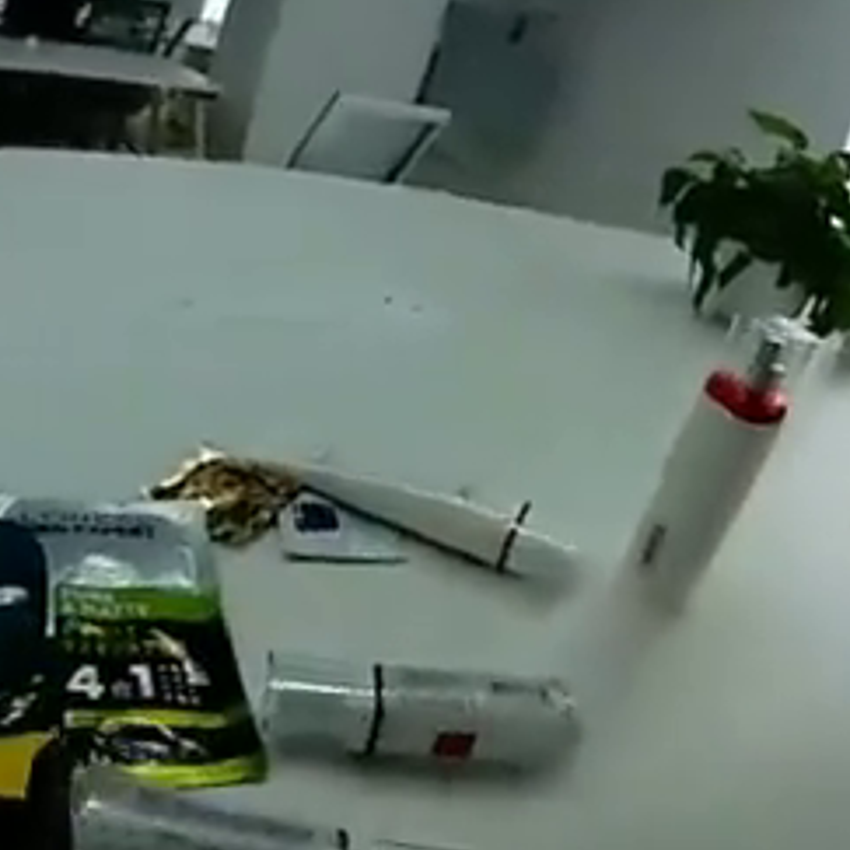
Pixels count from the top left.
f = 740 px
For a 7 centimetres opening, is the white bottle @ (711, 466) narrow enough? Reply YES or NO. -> YES
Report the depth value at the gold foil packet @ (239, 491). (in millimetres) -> 367 millimetres
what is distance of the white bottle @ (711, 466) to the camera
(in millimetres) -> 372 millimetres
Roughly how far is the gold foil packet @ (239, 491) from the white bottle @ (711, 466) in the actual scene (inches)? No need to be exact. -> 10 inches
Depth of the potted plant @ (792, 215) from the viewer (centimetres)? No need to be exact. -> 100 centimetres
